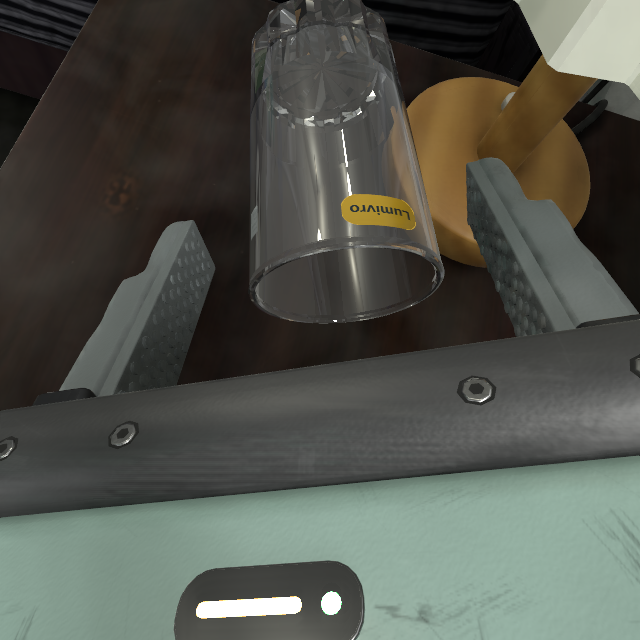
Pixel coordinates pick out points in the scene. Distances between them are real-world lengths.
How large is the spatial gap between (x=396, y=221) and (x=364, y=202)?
0.012m

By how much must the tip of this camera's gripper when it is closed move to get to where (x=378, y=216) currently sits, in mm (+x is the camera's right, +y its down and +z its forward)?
(15, 0, -5)

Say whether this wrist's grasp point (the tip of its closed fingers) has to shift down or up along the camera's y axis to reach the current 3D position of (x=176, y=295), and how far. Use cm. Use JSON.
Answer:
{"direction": "down", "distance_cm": 2.6}

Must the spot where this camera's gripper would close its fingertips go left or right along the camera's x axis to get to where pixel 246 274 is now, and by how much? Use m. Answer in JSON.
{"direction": "left", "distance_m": 0.036}

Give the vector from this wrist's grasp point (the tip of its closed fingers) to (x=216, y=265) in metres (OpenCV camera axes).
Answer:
(-0.050, 0.008, 0.058)

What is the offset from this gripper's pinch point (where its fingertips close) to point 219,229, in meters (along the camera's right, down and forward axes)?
(-0.050, -0.009, 0.064)

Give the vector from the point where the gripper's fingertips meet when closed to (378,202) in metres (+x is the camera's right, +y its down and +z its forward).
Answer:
(0.016, -0.005, -0.003)

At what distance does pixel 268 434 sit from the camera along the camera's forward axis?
0.062 m

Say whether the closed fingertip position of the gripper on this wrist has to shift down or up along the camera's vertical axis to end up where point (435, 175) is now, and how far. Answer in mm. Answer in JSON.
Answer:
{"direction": "up", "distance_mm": 34}

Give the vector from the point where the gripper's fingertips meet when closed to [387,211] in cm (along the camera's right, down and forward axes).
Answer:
(1.8, -0.2, -0.3)

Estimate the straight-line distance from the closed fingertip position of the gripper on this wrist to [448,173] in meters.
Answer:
0.094

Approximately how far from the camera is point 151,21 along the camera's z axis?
0.244 meters

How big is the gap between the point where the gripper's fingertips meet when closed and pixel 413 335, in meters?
0.084

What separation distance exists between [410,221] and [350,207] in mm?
21

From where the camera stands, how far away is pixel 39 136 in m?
0.214

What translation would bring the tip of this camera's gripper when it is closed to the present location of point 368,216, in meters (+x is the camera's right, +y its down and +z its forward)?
(0.012, 0.000, -0.006)

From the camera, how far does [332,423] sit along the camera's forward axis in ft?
0.199

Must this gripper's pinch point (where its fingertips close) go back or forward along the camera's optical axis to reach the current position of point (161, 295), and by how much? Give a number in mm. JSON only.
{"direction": "back", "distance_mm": 28}

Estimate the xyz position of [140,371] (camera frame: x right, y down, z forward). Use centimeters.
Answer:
(-4.2, 1.2, 10.6)
